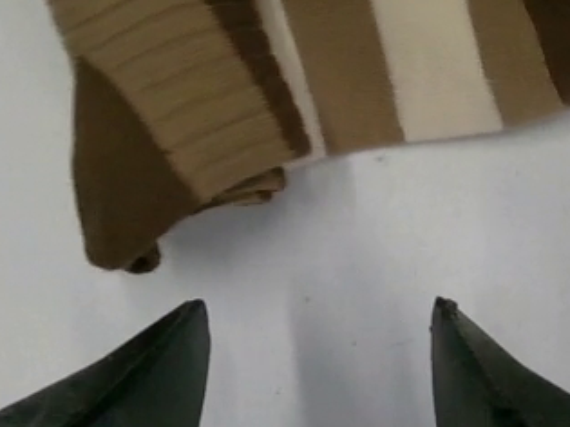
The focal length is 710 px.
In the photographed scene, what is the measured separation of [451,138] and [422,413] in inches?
3.26

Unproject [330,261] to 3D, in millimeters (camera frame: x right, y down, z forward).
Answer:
(13, 14, 201)

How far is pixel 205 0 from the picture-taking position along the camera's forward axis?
159 millimetres

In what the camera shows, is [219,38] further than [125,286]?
No

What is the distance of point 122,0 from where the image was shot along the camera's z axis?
0.16 metres

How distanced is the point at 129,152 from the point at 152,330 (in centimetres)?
4.4

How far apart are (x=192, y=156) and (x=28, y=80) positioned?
0.07 metres

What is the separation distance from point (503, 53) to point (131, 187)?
92 millimetres

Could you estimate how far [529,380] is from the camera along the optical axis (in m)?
0.10

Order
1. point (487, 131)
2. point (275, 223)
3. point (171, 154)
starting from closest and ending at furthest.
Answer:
point (171, 154)
point (487, 131)
point (275, 223)

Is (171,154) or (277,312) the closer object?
(171,154)

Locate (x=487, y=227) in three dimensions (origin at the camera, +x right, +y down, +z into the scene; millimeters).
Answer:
(56, 4, 193)

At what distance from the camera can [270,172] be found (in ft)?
0.54

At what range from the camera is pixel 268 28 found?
6.93 inches

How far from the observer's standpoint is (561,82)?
0.541 feet

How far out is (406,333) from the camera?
0.667 feet

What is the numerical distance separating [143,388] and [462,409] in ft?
0.16

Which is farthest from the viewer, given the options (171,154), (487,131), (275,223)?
(275,223)

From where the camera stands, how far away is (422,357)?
0.20 m

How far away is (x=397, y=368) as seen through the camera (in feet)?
0.68

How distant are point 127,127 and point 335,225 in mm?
67

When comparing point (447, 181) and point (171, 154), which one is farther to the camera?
point (447, 181)

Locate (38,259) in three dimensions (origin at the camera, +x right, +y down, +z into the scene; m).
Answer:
(-0.071, 0.013, 0.211)
